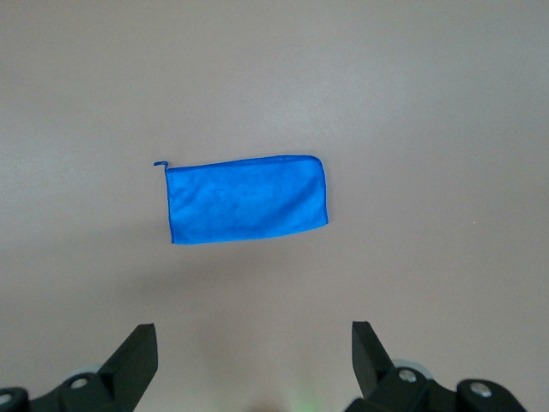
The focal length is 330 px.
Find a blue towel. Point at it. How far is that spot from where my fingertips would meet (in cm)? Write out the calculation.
Where the fingertips would meet: at (254, 328), depth: about 16.4 cm
Blue towel: at (271, 196), depth: about 63.0 cm
Ahead = object depth - fingertip depth = 63.0 - 16.4 = 46.6 cm
Right of the fingertips: about 0.1 cm
Down from the fingertips: about -7.9 cm
Distance = sqrt(ahead^2 + right^2 + down^2) = sqrt(46.6^2 + 0.1^2 + (-7.9)^2) = 47.3 cm
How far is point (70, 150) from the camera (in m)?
0.618
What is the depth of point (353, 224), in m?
0.640
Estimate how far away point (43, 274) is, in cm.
65.4
